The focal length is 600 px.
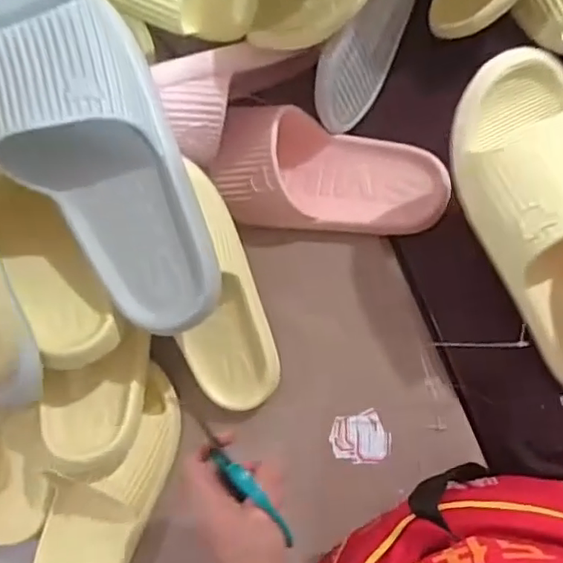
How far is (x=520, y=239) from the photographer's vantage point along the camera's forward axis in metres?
0.42

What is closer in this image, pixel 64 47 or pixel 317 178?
pixel 64 47

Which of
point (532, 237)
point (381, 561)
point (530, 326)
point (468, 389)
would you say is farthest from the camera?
point (468, 389)

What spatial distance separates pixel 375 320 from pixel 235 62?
25.3 centimetres

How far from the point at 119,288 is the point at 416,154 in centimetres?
28.9

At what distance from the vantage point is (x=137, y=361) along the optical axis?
0.54 meters

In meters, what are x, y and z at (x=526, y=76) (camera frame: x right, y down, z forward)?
(0.178, -0.148, 0.430)

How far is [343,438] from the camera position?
0.54 metres

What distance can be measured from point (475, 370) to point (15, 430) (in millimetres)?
430

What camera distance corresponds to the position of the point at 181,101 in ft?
1.66

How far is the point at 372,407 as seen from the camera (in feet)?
1.76

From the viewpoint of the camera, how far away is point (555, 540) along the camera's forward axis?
34.0 centimetres

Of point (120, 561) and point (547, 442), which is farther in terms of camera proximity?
point (120, 561)

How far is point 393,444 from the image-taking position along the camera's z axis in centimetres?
53.4

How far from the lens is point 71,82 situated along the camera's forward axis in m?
0.44

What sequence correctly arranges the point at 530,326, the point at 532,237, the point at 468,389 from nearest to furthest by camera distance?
1. the point at 532,237
2. the point at 530,326
3. the point at 468,389

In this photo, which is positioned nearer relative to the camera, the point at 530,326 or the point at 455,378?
the point at 530,326

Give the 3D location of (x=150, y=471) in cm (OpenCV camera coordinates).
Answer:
(-12.0, 17.7, 55.2)

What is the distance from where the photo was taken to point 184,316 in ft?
1.54

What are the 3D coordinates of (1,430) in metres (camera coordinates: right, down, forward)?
(-0.256, 0.139, 0.565)

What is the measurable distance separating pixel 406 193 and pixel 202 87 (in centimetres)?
19.9

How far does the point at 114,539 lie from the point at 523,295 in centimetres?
42.6

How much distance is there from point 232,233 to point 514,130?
239 millimetres
